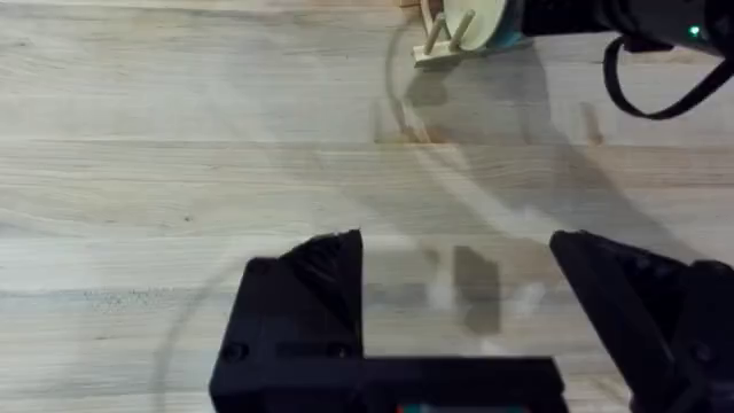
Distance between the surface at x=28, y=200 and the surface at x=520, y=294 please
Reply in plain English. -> The distance from the surface at x=28, y=200 to the surface at x=520, y=294 is 468 mm.
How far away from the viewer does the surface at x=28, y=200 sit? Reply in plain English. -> The depth at the surface at x=28, y=200 is 383 mm.
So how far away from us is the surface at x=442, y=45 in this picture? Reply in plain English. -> Seen from the camera, the surface at x=442, y=45 lies at a depth of 407 mm.
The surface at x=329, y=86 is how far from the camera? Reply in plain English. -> From the viewpoint of this photo, the surface at x=329, y=86 is 419 mm away.
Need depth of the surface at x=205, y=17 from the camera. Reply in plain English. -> Judging by eye, the surface at x=205, y=17 is 420 mm from the camera.
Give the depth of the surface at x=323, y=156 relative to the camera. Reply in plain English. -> The surface at x=323, y=156 has a depth from the camera of 408 mm.
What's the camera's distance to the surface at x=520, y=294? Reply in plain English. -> The range from the camera to the surface at x=520, y=294 is 402 mm.
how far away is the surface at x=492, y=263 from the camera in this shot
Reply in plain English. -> The surface at x=492, y=263 has a depth from the camera of 405 mm.
